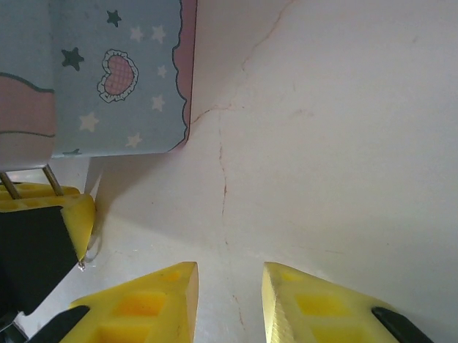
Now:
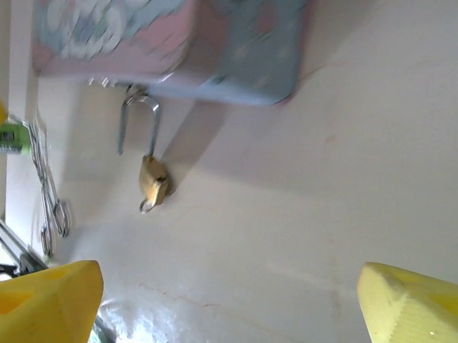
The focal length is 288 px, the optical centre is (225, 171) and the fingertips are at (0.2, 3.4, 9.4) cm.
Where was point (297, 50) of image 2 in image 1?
[181, 93]
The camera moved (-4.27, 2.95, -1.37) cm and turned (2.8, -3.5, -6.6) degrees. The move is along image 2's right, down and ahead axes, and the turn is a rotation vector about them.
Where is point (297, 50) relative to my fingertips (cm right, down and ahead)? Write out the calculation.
Match in image 1: (181, 93)
Lens distortion: small
With the camera's turn undone = (181, 93) rotated by (-2.8, 3.5, 6.6) degrees = (208, 105)
Disparity in x = 208 - 297 = -89 px
Pixels from centre = 208 - 225 = -17 px
Depth = (focal length × move right - pixels from centre × move ahead) / disparity = (288 × (-4.27) - (-17) × (-1.37)) / (-89) = (-1229.76 - 23.29) / (-89) = -1253.05 / (-89) = 14.1 cm
Right of the camera = (x - centre x) × depth / focal length = (297 - 225) × 14.1 / 288 = 3.5 cm
Down from the camera = (y - centre y) × depth / focal length = (50 - 171) × 14.1 / 288 = -5.9 cm
From the fingertips = (right, down, depth) - fingertips = (3.5, -5.9, 14.1) - (0.2, 3.4, 9.4) = (3.3, -9.3, 4.7) cm
Would the fingertips close on that exact spot? no
